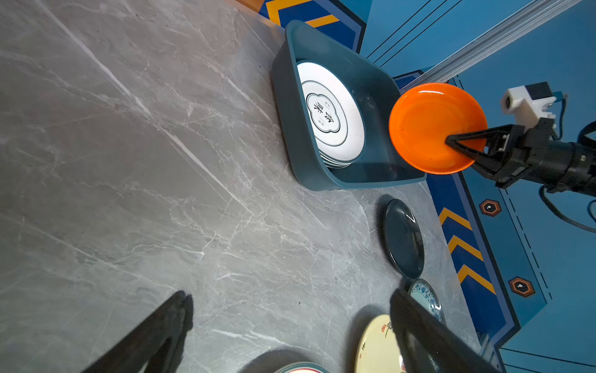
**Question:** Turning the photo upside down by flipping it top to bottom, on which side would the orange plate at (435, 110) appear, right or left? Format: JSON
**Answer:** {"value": "right"}

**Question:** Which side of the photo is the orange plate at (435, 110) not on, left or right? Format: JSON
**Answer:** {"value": "left"}

